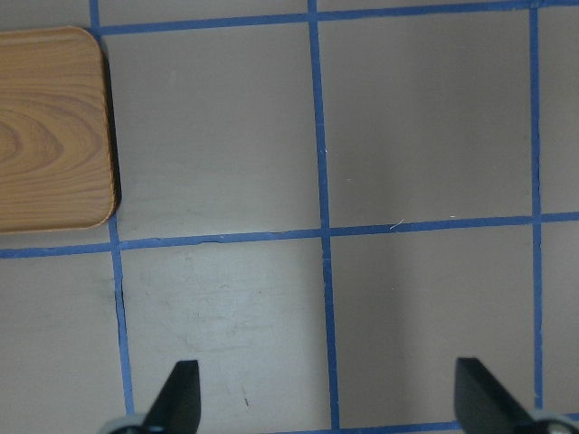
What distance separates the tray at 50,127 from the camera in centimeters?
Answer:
It's roughly 46.6cm from the lens.
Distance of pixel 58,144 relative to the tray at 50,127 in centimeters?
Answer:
Roughly 2.0cm.
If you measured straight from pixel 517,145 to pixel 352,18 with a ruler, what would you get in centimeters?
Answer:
~23.2cm
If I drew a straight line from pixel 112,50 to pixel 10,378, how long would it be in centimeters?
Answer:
About 40.0cm, straight-line.
